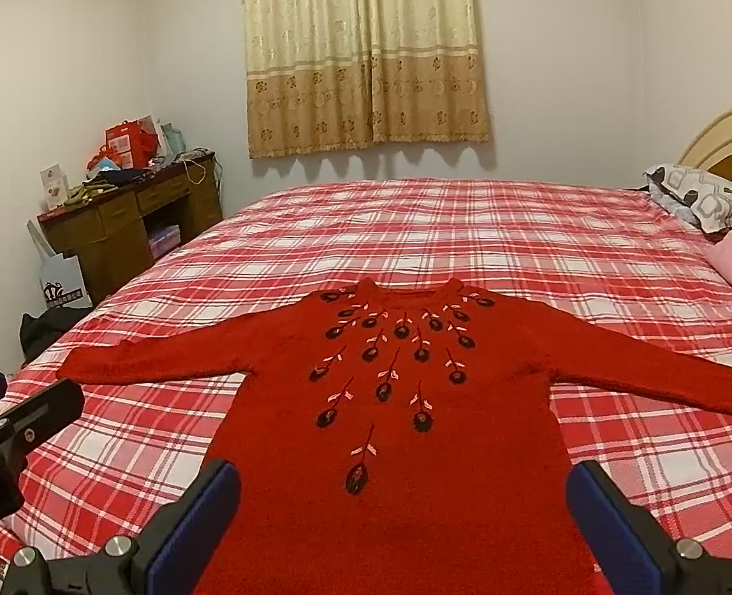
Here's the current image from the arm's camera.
What's the camera depth reading for the spot at [157, 543]? A rough figure will do.

~7 cm

Determine the distance from the spot at [542, 107] to the spot at [702, 527]. A rough figure will do.

~231 cm

The spot at [512, 271] closer than the spot at [587, 330]? Answer yes or no.

no

what is distance of the spot at [542, 107] to the camera
A rough figure will do.

~194 cm

Do you think the spot at [650, 287] or the spot at [702, 527] is closer to the camera?

the spot at [702, 527]

How much distance lies between the spot at [587, 330] and the spot at [178, 242], point to point? A rough figure will do.

~237 cm

Find the distance between the spot at [178, 242] and the camera. A rough figure will do.

~227 cm

